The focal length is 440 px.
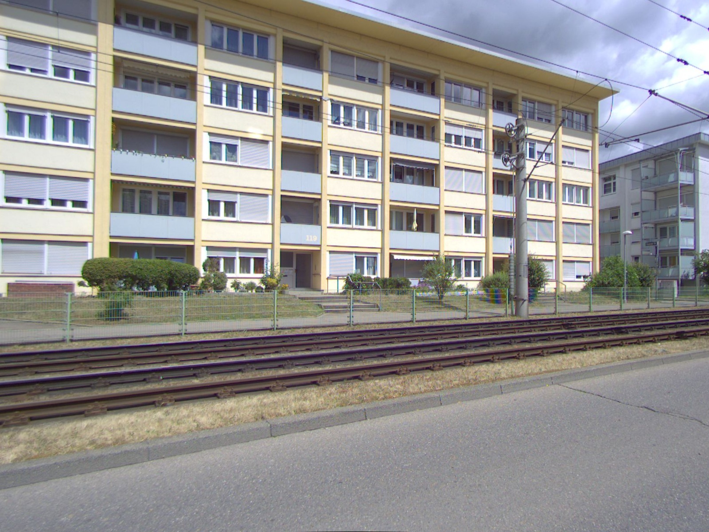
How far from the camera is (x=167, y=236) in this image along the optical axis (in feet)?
65.4

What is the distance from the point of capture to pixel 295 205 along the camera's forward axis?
23.6m

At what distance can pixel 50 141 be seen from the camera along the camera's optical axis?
18.3 metres

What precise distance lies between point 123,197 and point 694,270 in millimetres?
45748

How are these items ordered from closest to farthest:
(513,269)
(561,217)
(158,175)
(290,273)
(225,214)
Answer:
(513,269)
(158,175)
(225,214)
(290,273)
(561,217)

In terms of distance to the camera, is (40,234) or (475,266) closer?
(40,234)

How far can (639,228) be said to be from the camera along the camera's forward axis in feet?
140

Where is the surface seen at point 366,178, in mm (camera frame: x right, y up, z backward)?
(689, 4680, -24437)

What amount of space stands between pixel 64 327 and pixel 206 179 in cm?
1203

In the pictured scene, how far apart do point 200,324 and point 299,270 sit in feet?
40.0

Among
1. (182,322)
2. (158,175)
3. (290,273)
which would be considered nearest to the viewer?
(182,322)

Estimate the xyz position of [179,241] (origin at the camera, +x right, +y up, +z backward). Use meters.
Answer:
(-8.43, 1.13, -21.04)

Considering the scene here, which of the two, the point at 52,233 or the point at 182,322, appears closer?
the point at 182,322

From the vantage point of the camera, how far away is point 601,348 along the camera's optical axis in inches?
354

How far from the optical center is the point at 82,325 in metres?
11.6

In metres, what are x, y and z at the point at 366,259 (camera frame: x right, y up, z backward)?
(0.68, 0.38, -24.91)

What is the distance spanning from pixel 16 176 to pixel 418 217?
20436 millimetres

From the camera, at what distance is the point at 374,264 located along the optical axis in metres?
24.7

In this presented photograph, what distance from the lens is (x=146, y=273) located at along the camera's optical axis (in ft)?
57.6

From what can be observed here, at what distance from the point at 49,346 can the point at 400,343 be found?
7.18 metres

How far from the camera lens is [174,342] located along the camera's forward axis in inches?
393

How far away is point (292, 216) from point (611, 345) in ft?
56.6

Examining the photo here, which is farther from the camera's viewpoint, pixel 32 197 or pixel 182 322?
pixel 32 197
